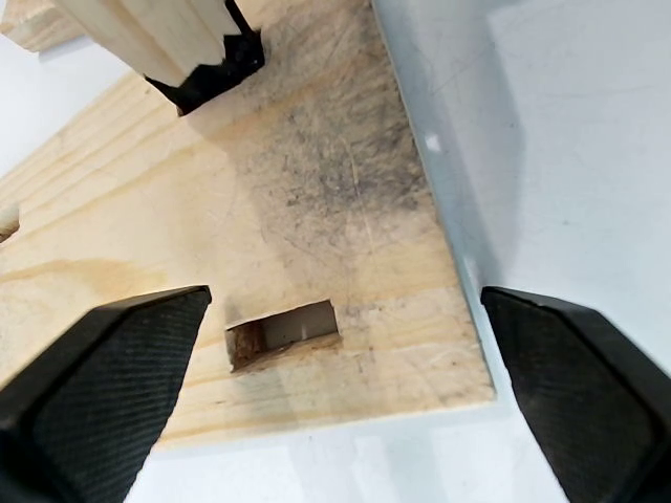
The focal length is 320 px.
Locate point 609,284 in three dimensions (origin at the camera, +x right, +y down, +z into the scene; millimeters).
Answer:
(78, 3, 92)

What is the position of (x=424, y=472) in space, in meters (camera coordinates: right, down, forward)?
(0.027, 0.066, 0.106)

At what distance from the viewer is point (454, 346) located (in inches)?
3.23

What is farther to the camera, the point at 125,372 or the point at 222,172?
the point at 222,172

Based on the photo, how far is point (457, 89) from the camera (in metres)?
0.109

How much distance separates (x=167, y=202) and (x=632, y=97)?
15.4 cm

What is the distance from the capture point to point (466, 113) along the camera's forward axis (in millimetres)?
108

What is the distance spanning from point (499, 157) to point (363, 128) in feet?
0.153

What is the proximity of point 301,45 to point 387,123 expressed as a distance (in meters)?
0.038

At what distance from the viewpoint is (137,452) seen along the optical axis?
68 mm

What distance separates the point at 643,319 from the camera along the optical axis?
90 mm

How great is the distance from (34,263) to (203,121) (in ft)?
0.342

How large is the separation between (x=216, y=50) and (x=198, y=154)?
0.033 m

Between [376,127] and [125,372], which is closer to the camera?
[125,372]

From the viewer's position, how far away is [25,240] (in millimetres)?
142

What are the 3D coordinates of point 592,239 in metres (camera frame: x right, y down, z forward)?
(0.074, -0.010, 0.094)

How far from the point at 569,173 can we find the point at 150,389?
12.9 centimetres

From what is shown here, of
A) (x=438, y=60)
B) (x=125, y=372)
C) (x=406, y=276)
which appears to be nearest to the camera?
(x=125, y=372)

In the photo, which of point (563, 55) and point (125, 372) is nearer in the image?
point (125, 372)

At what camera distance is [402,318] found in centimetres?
8.6

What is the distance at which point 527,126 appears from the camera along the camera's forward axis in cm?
10.1

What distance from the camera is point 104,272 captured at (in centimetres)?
12.5

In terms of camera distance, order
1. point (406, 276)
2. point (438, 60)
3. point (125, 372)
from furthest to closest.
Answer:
point (438, 60)
point (406, 276)
point (125, 372)
